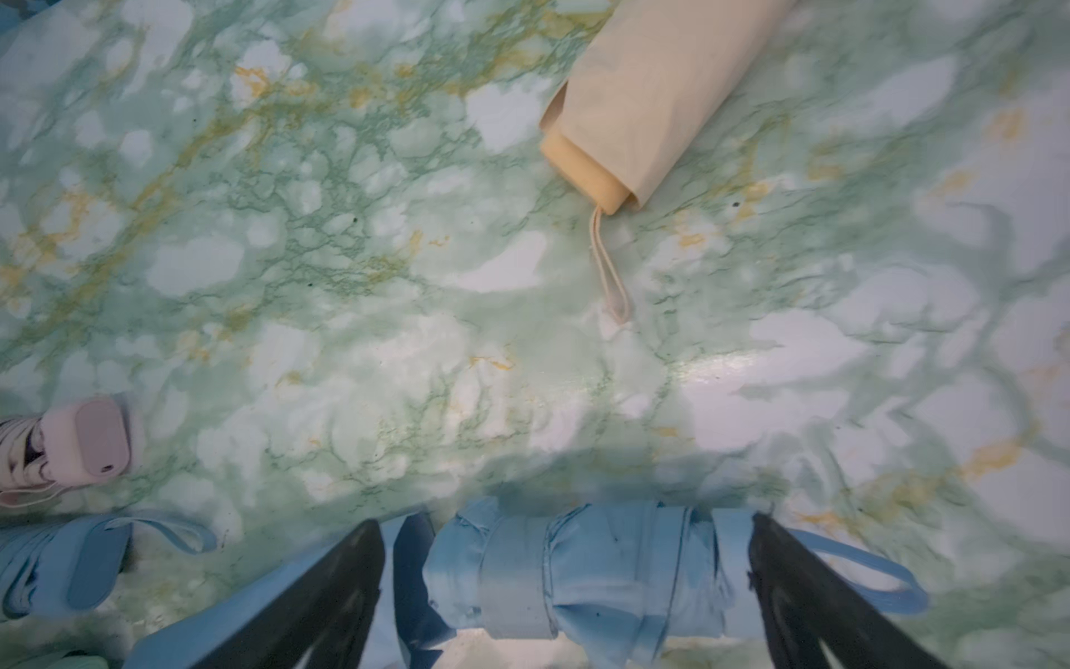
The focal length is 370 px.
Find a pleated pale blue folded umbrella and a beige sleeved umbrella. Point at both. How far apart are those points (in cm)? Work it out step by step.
Pleated pale blue folded umbrella: at (579, 578), depth: about 16.1 cm
Beige sleeved umbrella: at (666, 87), depth: about 17.0 cm
Gap in the image plane: about 20.7 cm
Depth gap = 17.0 - 16.1 = 0.9 cm
Total distance = sqrt(gap in the image plane^2 + depth gap^2) = sqrt(20.7^2 + 0.9^2) = 20.7 cm
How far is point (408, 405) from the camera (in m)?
0.220
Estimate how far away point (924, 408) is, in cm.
17.6
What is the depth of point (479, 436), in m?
0.212
